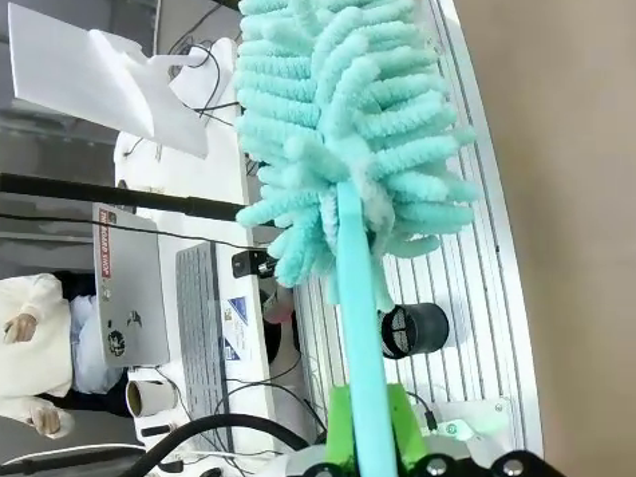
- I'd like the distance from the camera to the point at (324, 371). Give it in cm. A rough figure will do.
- That's 88 cm.
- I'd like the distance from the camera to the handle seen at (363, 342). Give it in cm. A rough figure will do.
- That's 14 cm.
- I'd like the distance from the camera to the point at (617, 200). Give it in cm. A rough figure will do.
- That's 44 cm.
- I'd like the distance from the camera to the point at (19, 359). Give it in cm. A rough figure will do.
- That's 134 cm.
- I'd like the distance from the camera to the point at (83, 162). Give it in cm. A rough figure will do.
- That's 275 cm.
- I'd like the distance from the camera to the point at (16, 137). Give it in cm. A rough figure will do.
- That's 244 cm.
